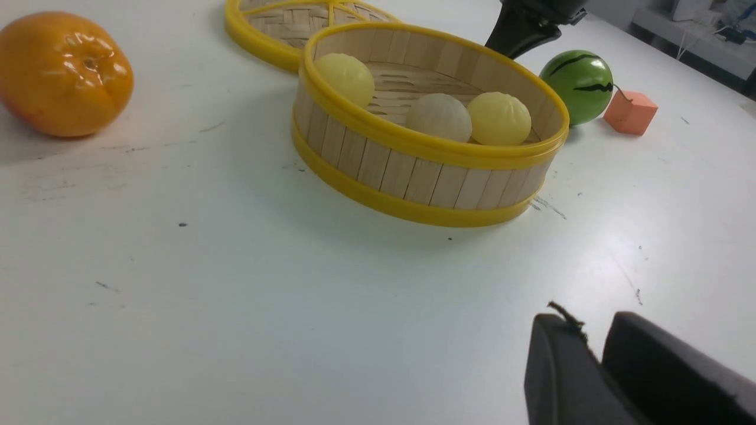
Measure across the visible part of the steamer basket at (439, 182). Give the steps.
Real size ≈ 19.5 cm
Opposite edges: (298, 93), (552, 159)
Apparent size = sqrt((552 - 298)^2 + (159 - 93)^2) = 262 px
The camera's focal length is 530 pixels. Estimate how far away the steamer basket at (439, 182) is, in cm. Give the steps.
Distance from the camera = focal length * real size / apparent size = 530 * 19.5 / 262 = 39.4 cm
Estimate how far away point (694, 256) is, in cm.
44.0
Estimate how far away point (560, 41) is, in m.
0.839
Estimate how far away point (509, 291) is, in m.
0.353
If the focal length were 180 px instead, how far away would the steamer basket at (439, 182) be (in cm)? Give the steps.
Distance from the camera = focal length * real size / apparent size = 180 * 19.5 / 262 = 13.4 cm
